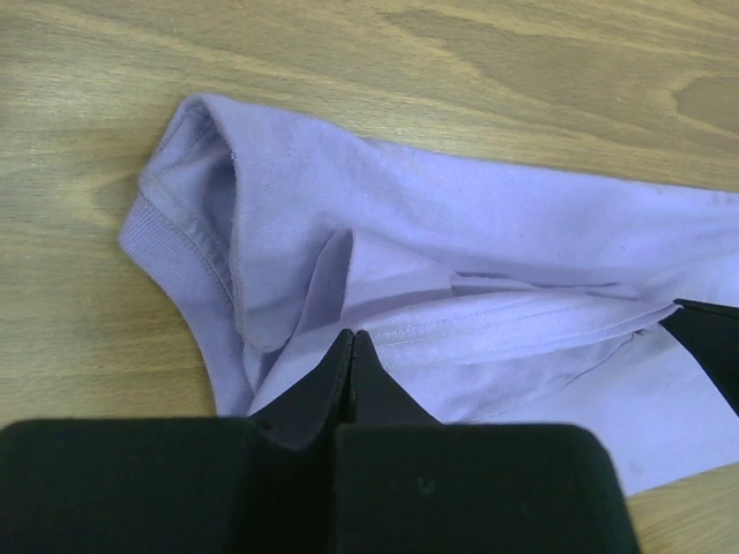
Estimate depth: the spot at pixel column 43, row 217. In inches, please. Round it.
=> Looks like 6 inches.
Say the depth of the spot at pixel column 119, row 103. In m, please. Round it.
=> Estimated at 0.15 metres.
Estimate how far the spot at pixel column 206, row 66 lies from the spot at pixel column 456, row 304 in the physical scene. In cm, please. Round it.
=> Roughly 13 centimetres in a straight line.
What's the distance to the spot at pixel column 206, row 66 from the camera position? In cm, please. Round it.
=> Approximately 16 centimetres.
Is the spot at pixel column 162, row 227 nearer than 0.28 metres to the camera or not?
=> yes
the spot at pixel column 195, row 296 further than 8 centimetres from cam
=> yes
